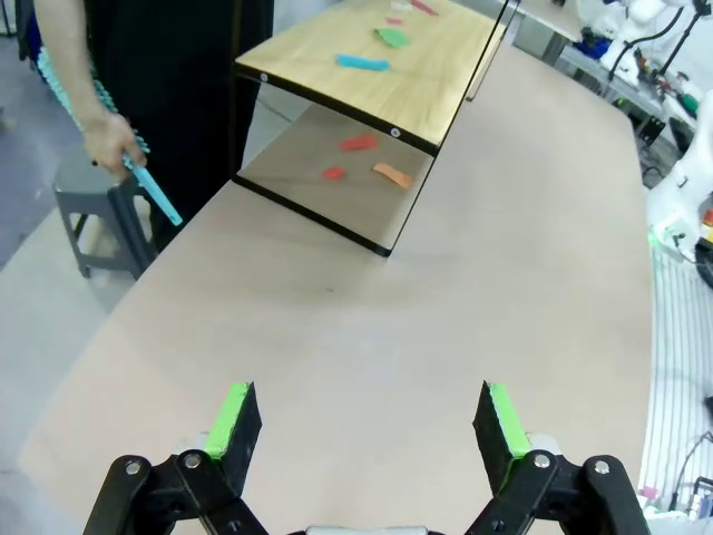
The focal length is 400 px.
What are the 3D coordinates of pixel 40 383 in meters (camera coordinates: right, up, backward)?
(-1.072, -0.366, -1.009)

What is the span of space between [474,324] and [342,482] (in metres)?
0.21

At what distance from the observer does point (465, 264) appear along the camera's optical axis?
1.502ft

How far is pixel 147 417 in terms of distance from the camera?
0.979ft

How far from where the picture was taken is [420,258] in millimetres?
449

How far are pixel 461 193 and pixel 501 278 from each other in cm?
13.1

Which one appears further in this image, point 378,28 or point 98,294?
point 98,294

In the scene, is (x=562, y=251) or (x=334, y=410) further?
(x=562, y=251)

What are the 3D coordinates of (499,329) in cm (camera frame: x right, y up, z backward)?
(15.0, -6.0, -42.2)

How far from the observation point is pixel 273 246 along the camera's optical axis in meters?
0.41

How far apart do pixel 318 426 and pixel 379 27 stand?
0.43 metres

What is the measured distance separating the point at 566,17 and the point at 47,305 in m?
2.65

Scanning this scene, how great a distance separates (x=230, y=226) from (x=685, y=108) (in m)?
2.27

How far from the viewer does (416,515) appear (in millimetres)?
305

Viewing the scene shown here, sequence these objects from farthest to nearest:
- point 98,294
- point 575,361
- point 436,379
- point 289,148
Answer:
point 98,294
point 289,148
point 575,361
point 436,379

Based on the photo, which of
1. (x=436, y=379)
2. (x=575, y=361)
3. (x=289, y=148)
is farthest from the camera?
(x=289, y=148)

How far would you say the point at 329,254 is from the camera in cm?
42.5

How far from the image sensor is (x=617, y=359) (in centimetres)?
43.7

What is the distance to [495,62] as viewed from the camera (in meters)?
0.78

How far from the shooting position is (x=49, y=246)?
124.4 cm

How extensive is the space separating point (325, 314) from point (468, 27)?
17.19 inches

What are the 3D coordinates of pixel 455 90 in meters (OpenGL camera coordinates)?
(0.091, 0.179, -0.361)

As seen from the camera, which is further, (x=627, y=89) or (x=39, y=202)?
(x=627, y=89)
